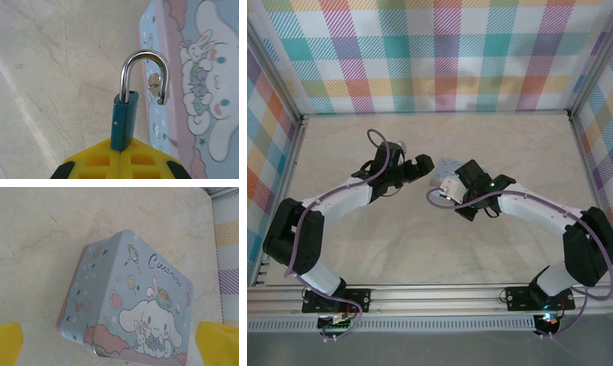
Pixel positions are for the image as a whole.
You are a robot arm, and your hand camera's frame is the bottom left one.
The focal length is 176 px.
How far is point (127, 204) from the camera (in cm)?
31.3
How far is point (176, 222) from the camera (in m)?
0.43
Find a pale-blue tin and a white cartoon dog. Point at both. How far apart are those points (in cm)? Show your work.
Pale-blue tin: at (105, 282), depth: about 16.5 cm
White cartoon dog: at (150, 320), depth: about 19.9 cm
Difference across the image: about 6.9 cm
Depth difference = 19.9 - 16.5 = 3.4 cm
Total distance = sqrt(difference across the image^2 + depth difference^2) = sqrt(6.9^2 + 3.4^2) = 7.7 cm
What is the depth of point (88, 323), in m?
0.16
